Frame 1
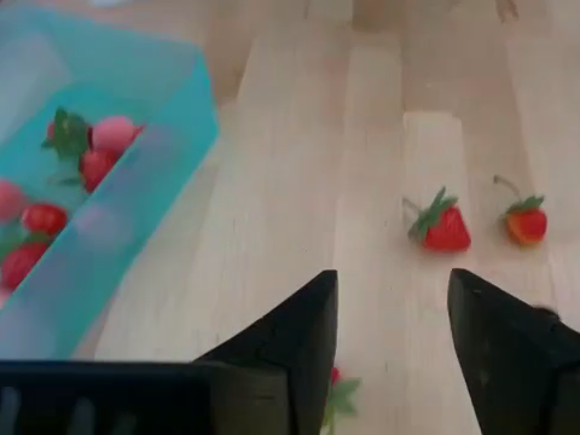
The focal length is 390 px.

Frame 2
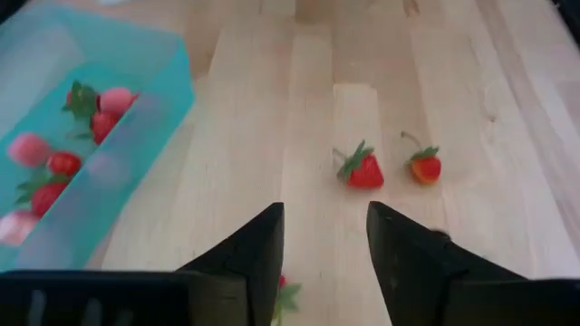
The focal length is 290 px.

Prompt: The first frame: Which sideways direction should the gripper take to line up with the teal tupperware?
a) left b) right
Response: a)

